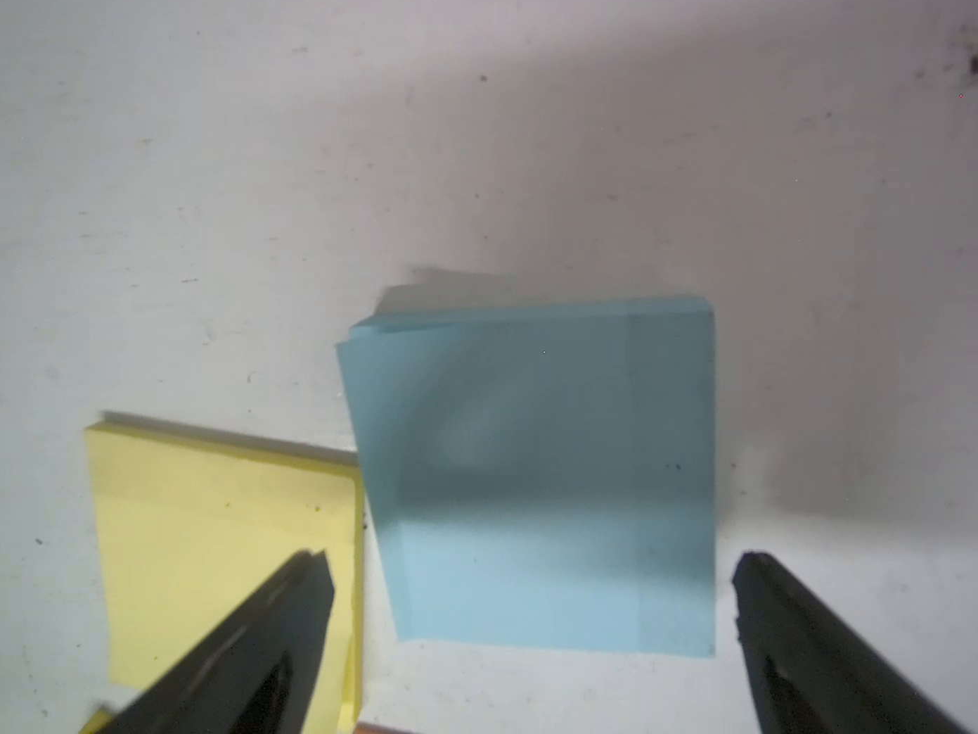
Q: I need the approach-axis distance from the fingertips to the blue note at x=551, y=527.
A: 12 millimeters
